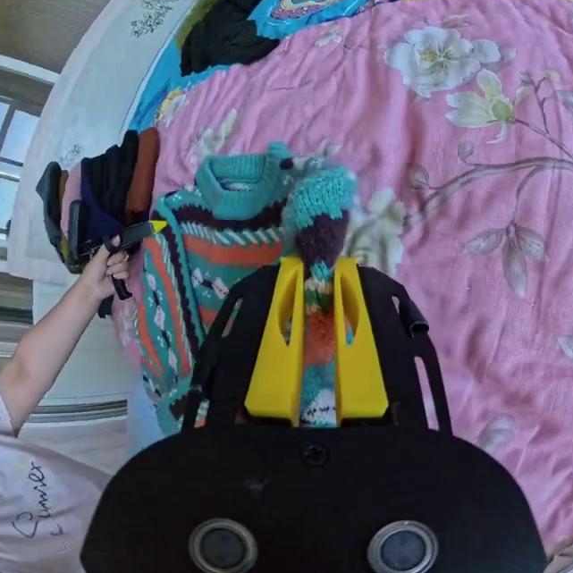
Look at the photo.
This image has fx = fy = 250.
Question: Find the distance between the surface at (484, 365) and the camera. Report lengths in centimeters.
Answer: I'd estimate 16cm.

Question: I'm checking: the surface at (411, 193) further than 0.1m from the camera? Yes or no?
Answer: yes

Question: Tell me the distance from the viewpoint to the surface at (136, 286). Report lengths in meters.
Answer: 0.61m, roughly.

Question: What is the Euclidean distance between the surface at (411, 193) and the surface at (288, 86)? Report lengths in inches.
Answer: ~10in

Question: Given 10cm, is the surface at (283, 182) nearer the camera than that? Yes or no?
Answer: no

